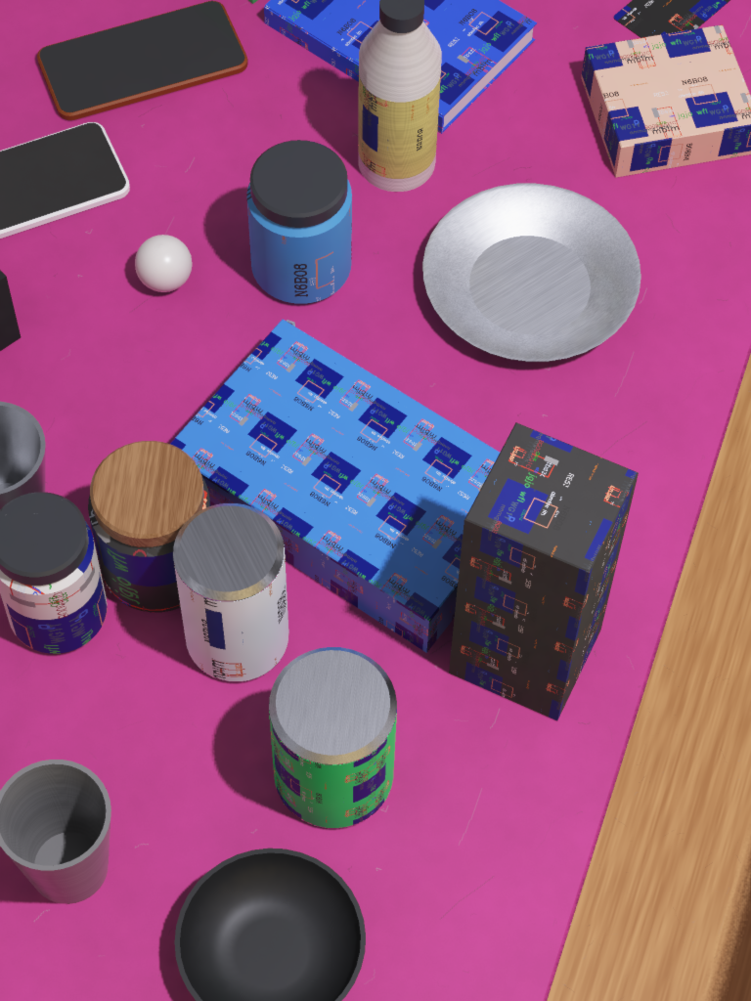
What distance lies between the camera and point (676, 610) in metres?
2.099

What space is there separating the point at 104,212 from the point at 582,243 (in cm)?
34.4

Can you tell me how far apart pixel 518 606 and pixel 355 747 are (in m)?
0.125

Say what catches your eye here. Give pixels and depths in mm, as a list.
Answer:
- jar (50, 573): 1265 mm

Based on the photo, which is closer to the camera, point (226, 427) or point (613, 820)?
point (226, 427)

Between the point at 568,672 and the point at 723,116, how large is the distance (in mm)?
479

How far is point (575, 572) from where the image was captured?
3.833 ft

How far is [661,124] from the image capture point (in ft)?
5.021

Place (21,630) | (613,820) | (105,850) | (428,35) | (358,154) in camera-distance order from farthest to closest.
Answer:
(613,820) → (358,154) → (428,35) → (21,630) → (105,850)

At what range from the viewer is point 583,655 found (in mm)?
1323

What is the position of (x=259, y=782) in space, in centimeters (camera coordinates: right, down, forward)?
(-7.2, 17.5, 131.6)

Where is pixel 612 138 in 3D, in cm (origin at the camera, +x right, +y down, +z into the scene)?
(17.2, -26.2, 153.8)

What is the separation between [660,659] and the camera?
2.073 metres

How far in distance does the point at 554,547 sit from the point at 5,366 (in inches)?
18.75

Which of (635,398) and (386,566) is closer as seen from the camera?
(386,566)

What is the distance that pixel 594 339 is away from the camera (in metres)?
1.458

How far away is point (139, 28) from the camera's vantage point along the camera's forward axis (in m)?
1.605

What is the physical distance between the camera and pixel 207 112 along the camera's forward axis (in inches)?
62.05
